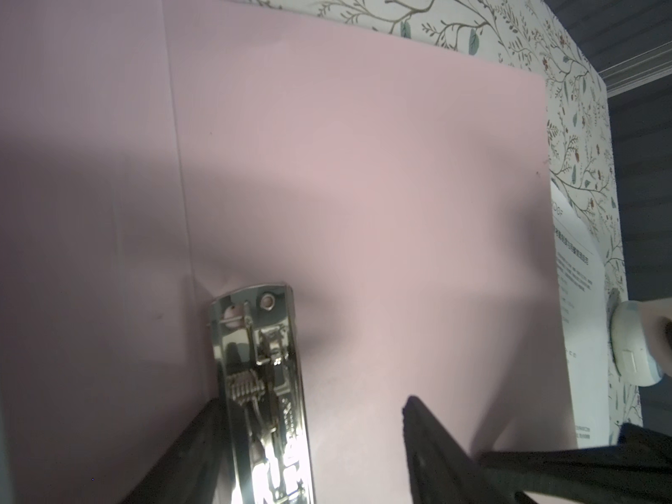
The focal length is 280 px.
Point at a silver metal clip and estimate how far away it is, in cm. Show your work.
Position in the image: (252, 324)
Opposite edges: (225, 401), (302, 392)
Apparent size = sqrt((302 - 225)^2 + (401 - 392)^2) = 78 px
Physical size: about 2.7 cm
Depth = focal length * physical size / apparent size = 280 * 2.7 / 78 = 9.7 cm
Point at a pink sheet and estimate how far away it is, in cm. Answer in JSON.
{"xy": [364, 148], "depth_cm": 13.3}
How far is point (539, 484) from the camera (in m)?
0.136
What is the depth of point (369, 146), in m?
0.135
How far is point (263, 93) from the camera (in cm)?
11.1
